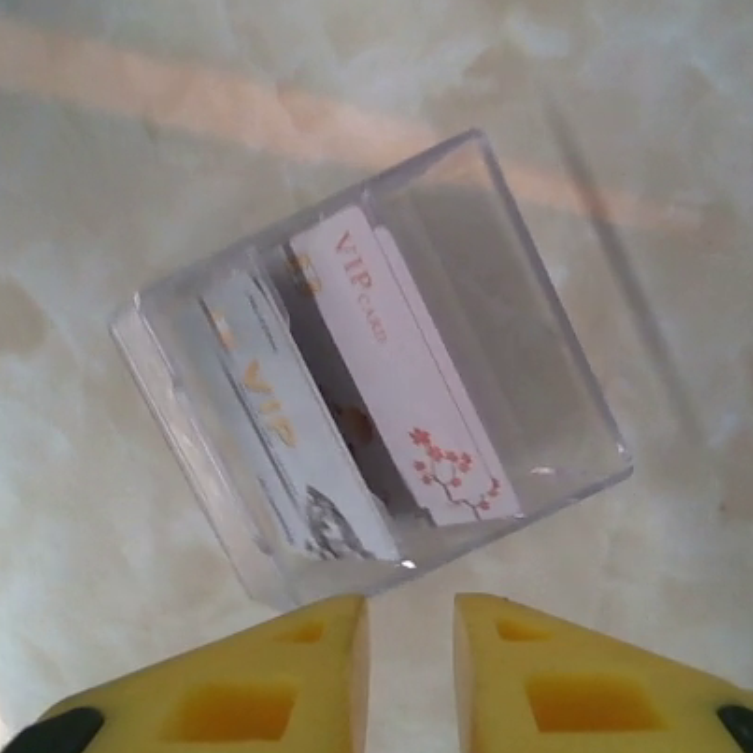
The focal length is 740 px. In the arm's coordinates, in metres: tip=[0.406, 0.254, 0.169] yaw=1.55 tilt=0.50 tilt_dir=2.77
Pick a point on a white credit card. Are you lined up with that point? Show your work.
White credit card: at (369, 301)
Going straight down, the gripper lands at: (338, 486)
Offset right in the image: about 0.008 m
Offset up in the image: about 0.050 m
Image right, in the arm's axes = (cos(yaw), sin(yaw)) = (cos(1.55), sin(1.55)) = (0.021, 1.000)
Image up, in the arm's axes = (-sin(yaw), cos(yaw)) = (-1.000, 0.021)
Move = offset right * image right + offset up * image up = 0.008 * (0.021, 1.000) + 0.050 * (-1.000, 0.021) = (-0.050, 0.009) m
Target = tip + move = (0.406, 0.254) + (-0.050, 0.009) = (0.356, 0.263) m
Distance to move = sqrt((-0.050)^2 + 0.009^2) = 0.051 m
Lined up (within 0.02 m)? 0.051 >= 0.02, so no
